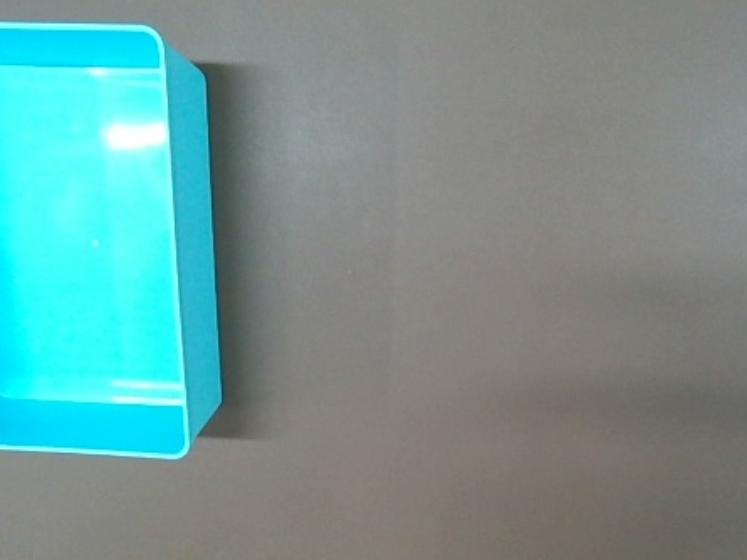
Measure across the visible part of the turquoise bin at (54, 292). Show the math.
True span ≈ 32.8 cm
Edges: (57, 24), (57, 451)
Apparent span = 451 − 24 = 427 px
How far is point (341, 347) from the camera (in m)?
0.599
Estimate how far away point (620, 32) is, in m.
0.528
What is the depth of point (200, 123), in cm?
53.9
